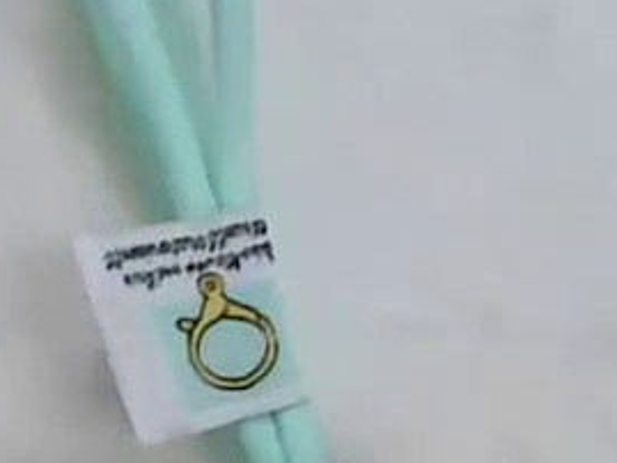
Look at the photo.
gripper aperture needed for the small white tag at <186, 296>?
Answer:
0.025 m
